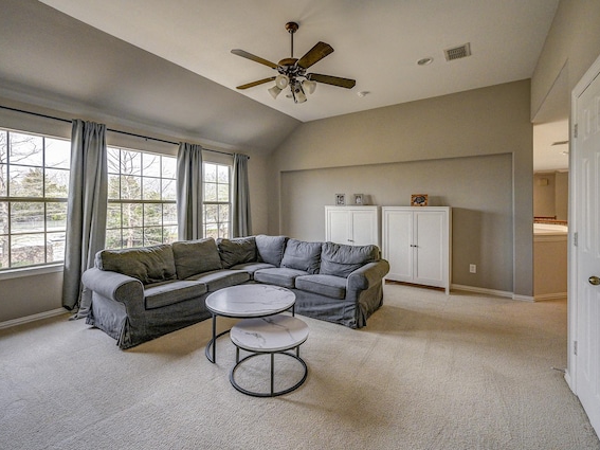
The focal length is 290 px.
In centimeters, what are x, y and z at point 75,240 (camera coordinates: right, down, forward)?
(-278, 20, 367)

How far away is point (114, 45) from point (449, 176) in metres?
4.83

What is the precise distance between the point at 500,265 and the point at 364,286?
8.64 ft

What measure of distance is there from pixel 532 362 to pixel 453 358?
2.08 ft

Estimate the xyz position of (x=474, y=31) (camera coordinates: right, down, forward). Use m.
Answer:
(1.77, -1.96, 2.86)

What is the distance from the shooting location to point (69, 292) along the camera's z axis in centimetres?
366

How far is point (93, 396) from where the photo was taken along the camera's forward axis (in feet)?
6.78

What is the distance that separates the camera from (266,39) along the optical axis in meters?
3.02

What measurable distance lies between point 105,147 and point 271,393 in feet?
12.3

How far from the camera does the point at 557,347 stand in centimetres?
260

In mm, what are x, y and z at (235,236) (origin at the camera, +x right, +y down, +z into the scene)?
(-1301, 237, 5878)

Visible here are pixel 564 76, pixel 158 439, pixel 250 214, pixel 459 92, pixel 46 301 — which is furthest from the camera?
pixel 250 214

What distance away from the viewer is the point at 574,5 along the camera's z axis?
2.05m

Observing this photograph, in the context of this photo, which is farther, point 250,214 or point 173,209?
point 250,214

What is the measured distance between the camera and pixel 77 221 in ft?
12.1

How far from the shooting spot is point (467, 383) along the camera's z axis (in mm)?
2112

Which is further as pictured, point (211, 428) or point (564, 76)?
point (564, 76)

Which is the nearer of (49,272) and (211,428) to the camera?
(211,428)

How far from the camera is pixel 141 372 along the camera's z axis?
2.36 m

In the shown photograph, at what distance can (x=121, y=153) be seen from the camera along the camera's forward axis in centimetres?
436

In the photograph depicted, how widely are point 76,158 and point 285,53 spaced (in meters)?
2.84

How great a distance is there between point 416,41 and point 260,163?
4157 millimetres

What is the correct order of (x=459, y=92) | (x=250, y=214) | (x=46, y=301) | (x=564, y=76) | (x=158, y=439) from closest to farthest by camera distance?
(x=158, y=439)
(x=564, y=76)
(x=46, y=301)
(x=459, y=92)
(x=250, y=214)
